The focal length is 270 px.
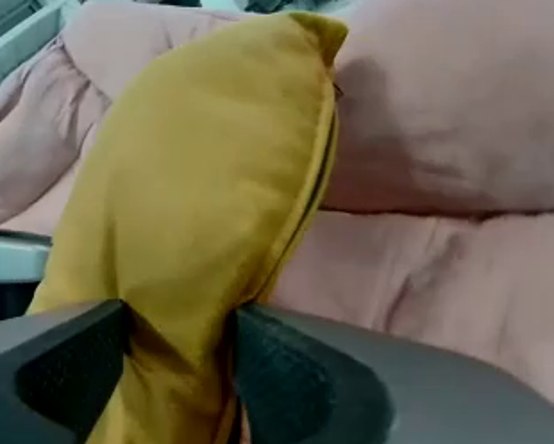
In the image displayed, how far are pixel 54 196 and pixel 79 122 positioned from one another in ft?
0.436

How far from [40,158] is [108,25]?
0.258 metres

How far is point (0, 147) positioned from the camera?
0.259 meters

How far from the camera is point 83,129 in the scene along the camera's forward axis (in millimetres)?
342

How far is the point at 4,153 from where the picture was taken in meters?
0.264

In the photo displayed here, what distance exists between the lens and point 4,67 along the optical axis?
38.60 inches

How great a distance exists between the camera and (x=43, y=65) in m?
0.297

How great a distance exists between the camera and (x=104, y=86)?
34.7cm

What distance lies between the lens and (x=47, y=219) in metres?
0.314

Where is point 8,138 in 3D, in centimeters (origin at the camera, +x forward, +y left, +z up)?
(26.5, 41.0, 11.4)

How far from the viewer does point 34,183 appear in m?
0.308

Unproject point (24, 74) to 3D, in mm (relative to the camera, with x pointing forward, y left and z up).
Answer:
(278, 425, 246)

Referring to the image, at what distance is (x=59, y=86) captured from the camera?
0.315 metres

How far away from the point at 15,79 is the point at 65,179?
216 mm

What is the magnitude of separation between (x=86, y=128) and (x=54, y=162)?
0.263ft

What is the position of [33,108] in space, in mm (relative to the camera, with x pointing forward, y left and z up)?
(287, 386, 174)
